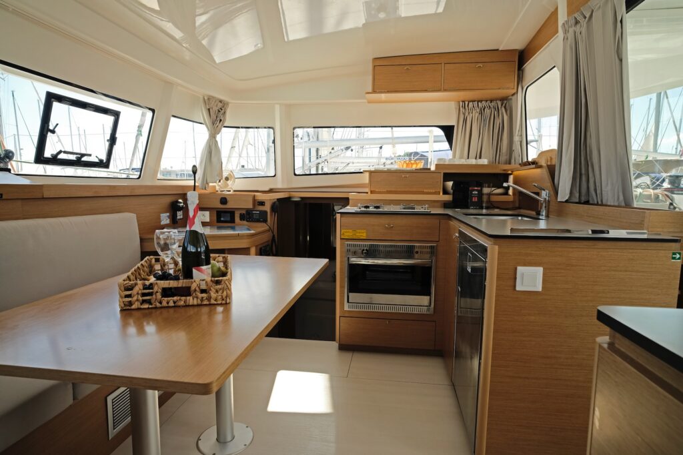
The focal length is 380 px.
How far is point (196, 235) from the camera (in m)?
1.17
